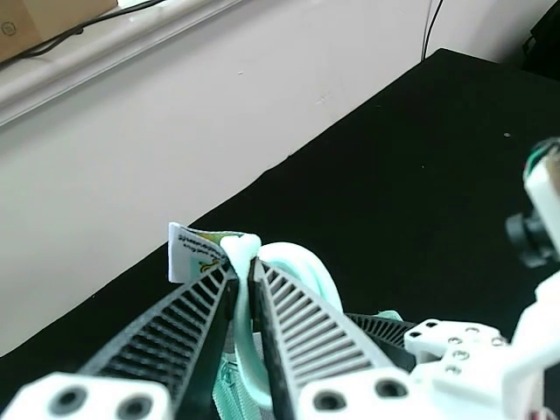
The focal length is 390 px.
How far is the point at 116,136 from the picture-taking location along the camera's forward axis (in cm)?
46.1

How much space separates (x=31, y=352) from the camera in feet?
1.59

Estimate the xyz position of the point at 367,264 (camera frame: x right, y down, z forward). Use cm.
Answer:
(10.0, 6.1, 45.4)

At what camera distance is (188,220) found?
576 mm

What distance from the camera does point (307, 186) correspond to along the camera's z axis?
0.56m

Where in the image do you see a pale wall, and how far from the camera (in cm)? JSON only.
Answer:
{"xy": [174, 130], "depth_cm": 51.2}

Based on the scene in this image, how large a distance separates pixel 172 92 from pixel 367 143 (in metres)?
0.29

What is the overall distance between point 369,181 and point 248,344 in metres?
0.44

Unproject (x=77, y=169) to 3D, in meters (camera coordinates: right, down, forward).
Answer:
(-0.226, -0.047, 0.443)

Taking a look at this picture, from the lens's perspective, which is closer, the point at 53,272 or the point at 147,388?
the point at 147,388

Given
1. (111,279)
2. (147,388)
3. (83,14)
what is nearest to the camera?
(147,388)

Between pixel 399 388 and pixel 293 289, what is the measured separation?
0.153ft

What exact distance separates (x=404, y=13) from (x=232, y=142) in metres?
0.42

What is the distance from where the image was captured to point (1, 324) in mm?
457

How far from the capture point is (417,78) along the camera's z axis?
696mm

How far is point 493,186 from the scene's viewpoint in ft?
1.60

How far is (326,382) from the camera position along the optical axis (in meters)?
0.08

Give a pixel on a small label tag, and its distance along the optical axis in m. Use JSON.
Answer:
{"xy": [188, 254], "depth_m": 0.160}
